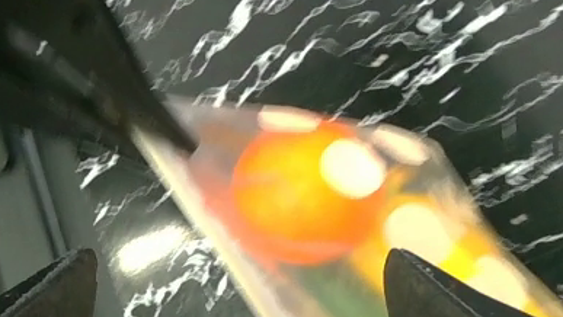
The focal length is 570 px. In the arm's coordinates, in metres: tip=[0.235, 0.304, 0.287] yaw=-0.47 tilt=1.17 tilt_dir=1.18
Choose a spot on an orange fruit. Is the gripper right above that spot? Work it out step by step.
Orange fruit: at (307, 186)
Spot straight below the gripper: (273, 285)
Offset right in the image ≈ 0.011 m
Offset up in the image ≈ 0.045 m
Image right, in the arm's axes = (cos(yaw), sin(yaw)) = (cos(-0.47), sin(-0.47)) = (0.892, -0.453)
Image up, in the arm's axes = (-sin(yaw), cos(yaw)) = (0.453, 0.892)
Move = offset right * image right + offset up * image up = 0.011 * (0.892, -0.453) + 0.045 * (0.453, 0.892) = (0.030, 0.035) m
Target = tip + move = (0.235, 0.304) + (0.030, 0.035) = (0.265, 0.339) m
Distance to move = sqrt(0.030^2 + 0.035^2) = 0.046 m
Lined up (within 0.02 m)? 0.046 >= 0.02, so no
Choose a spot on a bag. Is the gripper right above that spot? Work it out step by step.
Bag: at (354, 298)
Spot straight below the gripper: (273, 285)
Offset right in the image ≈ 0.028 m
Offset up in the image ≈ -0.004 m
Image right, in the arm's axes = (cos(yaw), sin(yaw)) = (cos(-0.47), sin(-0.47)) = (0.892, -0.453)
Image up, in the arm's axes = (-sin(yaw), cos(yaw)) = (0.453, 0.892)
Move = offset right * image right + offset up * image up = 0.028 * (0.892, -0.453) + (-0.004) * (0.453, 0.892) = (0.023, -0.016) m
Target = tip + move = (0.235, 0.304) + (0.023, -0.016) = (0.258, 0.288) m
Distance to move = sqrt(0.023^2 + (-0.016)^2) = 0.028 m
Lined up (within 0.02 m)? 0.028 >= 0.02, so no
